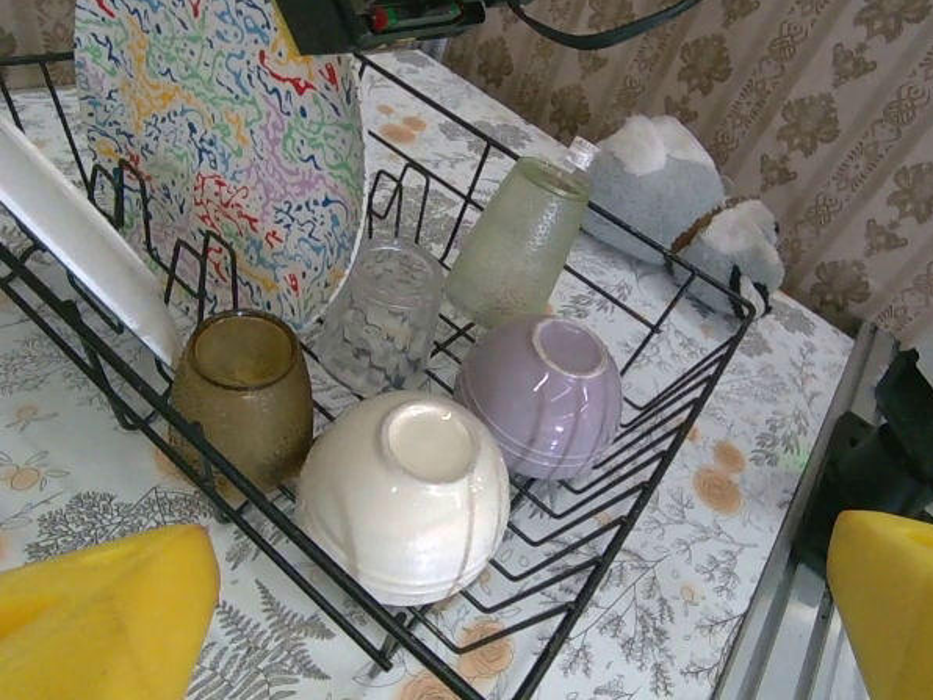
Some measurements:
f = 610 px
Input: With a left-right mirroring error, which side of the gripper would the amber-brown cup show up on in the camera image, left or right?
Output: right
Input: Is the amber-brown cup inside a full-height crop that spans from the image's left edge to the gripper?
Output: yes
